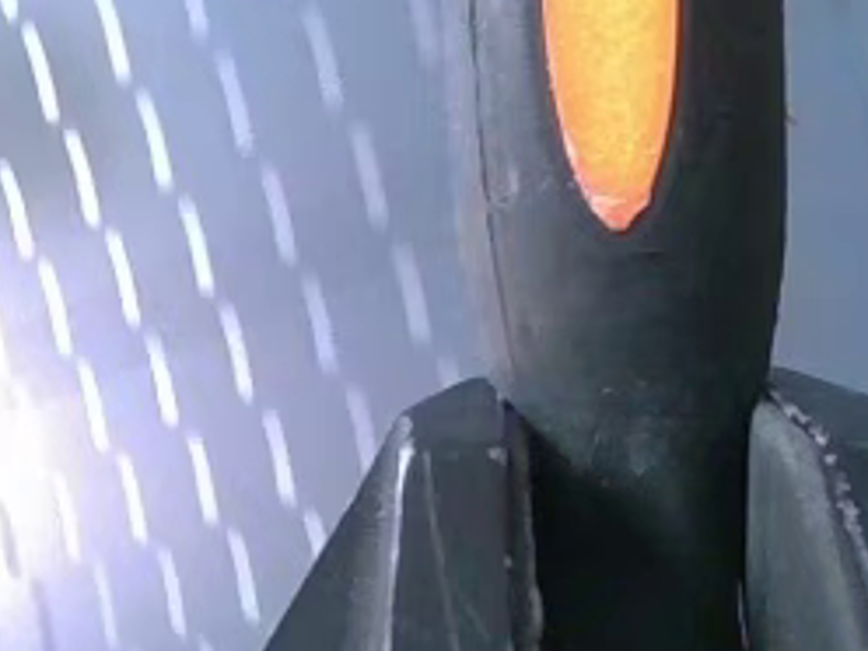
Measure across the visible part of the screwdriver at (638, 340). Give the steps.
Actual size ≈ 2.0 cm
Endpoints: (483, 345), (770, 336)
Apparent size = √((770 − 483)² + (345 − 336)²) = 287 px
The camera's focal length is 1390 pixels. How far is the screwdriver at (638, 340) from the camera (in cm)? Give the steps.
Depth = focal length × actual size / apparent size = 1390 × 2.0 / 287 = 9.7 cm
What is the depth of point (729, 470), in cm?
9.1
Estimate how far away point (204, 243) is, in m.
0.294
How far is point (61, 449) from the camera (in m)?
0.334
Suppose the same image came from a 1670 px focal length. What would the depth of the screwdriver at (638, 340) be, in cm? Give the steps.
Depth = focal length × actual size / apparent size = 1670 × 2.0 / 287 = 11.6 cm
